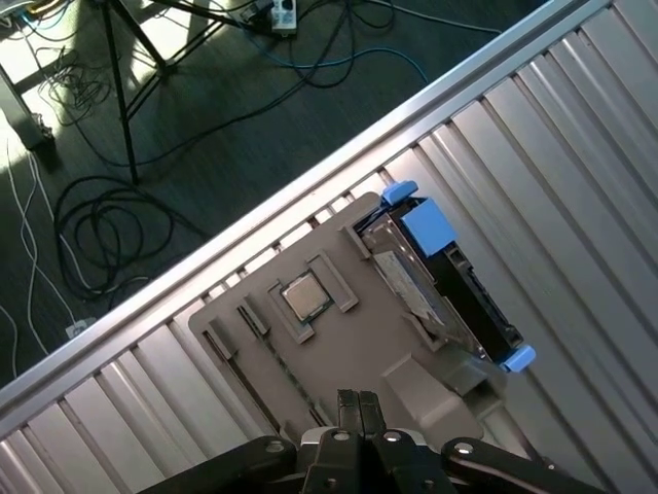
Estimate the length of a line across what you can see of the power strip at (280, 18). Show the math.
Real size ≈ 7.7 cm
Opposite edges: (270, 18), (296, 18)
Size in the image = 296 − 270 = 26 px
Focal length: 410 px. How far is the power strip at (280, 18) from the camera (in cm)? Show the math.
Depth = focal length × real size ÷ size in the image = 410 × 7.7 ÷ 26 = 121.4 cm
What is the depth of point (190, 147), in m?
1.21
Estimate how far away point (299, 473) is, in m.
0.11
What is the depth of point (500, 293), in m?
0.38
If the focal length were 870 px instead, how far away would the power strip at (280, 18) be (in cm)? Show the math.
Depth = focal length × real size ÷ size in the image = 870 × 7.7 ÷ 26 = 257.7 cm
